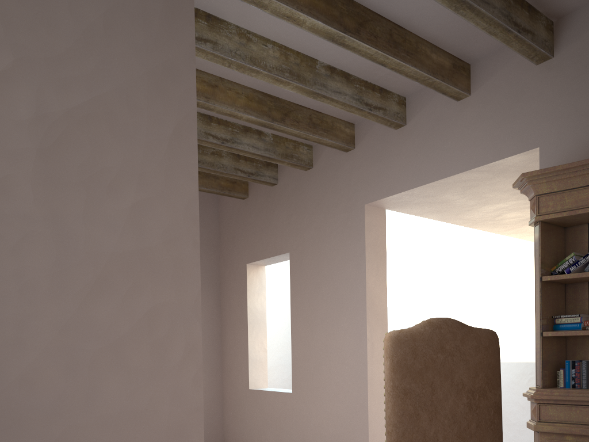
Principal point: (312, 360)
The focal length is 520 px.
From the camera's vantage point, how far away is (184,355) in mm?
800

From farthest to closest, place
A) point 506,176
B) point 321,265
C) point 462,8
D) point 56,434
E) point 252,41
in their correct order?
1. point 321,265
2. point 506,176
3. point 252,41
4. point 462,8
5. point 56,434

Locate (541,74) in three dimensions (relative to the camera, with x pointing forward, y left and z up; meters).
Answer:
(2.95, -1.30, 1.62)

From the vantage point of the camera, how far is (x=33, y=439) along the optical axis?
0.67 metres

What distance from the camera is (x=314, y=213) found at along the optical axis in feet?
15.0

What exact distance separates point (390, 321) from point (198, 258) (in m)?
7.19

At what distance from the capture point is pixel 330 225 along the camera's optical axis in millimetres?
4414

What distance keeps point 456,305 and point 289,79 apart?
4.44 m

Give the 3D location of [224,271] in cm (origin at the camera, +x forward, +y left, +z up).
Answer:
(586, 99, 100)

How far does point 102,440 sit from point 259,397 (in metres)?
4.64

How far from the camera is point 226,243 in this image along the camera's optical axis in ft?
19.0

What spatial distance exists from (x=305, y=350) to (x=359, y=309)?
778 millimetres

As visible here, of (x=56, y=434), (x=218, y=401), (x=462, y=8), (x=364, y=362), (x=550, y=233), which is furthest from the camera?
(x=218, y=401)

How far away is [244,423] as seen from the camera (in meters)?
5.60

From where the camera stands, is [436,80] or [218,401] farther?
[218,401]

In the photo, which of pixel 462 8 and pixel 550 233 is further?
pixel 550 233

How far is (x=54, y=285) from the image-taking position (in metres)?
0.69

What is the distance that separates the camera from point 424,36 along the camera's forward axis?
3.01 metres

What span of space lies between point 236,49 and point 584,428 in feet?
8.85

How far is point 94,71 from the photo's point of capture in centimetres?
72

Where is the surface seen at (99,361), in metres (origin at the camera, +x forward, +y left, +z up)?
(0.72, 0.29, 0.00)

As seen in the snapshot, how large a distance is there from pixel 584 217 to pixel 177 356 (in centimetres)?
251
